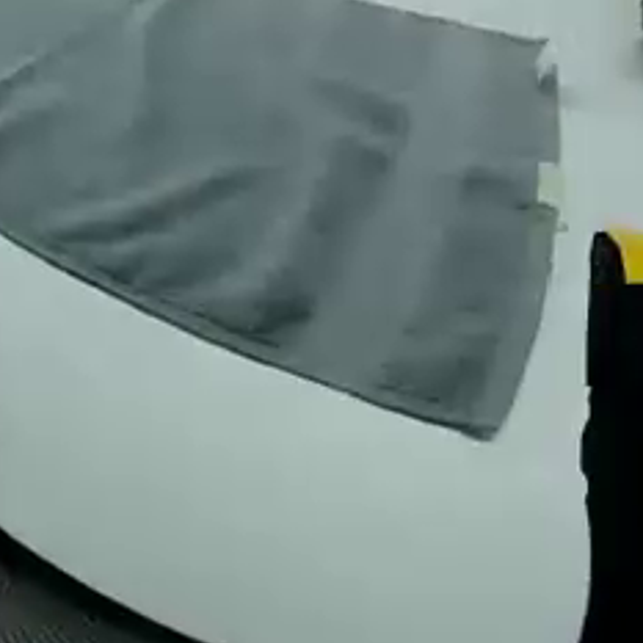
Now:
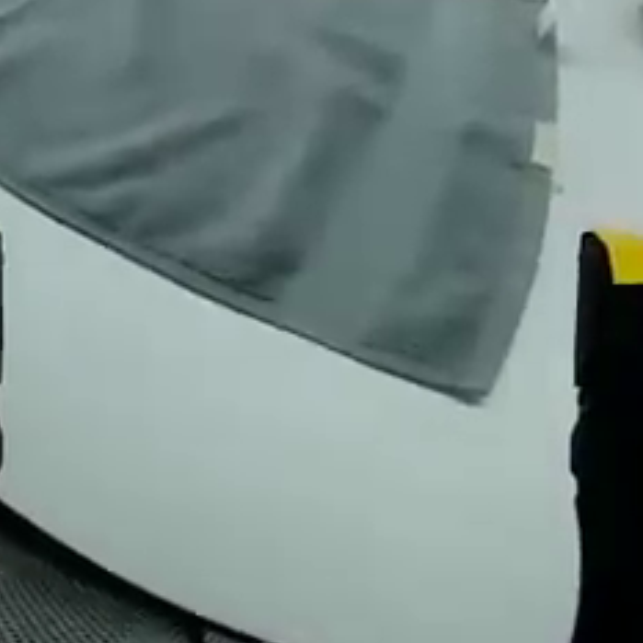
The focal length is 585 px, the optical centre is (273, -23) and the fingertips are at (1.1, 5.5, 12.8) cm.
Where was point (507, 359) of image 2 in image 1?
[516, 396]
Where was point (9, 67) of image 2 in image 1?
[18, 127]
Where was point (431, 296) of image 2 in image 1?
[441, 338]
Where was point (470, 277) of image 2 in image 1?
[478, 318]
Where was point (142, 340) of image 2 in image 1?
[155, 387]
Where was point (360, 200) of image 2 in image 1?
[367, 247]
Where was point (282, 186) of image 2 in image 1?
[290, 236]
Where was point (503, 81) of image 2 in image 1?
[505, 124]
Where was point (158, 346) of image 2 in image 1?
[171, 392]
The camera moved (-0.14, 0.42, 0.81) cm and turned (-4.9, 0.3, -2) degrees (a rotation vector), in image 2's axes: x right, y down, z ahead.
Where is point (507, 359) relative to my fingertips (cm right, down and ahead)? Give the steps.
In image 1: (516, 396)
Lens distortion: too large to triangulate
Depth by eye ≈ 19.0 cm
Right of the camera ≈ 9.7 cm
Down from the camera ≈ 15.9 cm
Offset = (right, down, depth) - fingertips = (9.7, 15.9, 19.0) - (1.1, 5.5, 12.8) = (8.6, 10.4, 6.2) cm
If I closed now, would that point be between the fingertips? no
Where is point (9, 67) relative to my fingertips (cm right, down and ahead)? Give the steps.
In image 1: (18, 127)
Lens distortion: too large to triangulate
Depth by eye ≈ 33.3 cm
Right of the camera ≈ -16.4 cm
Down from the camera ≈ 5.6 cm
Offset = (right, down, depth) - fingertips = (-16.4, 5.6, 33.3) - (1.1, 5.5, 12.8) = (-17.5, 0.1, 20.5) cm
If I closed now, would that point be between the fingertips? no
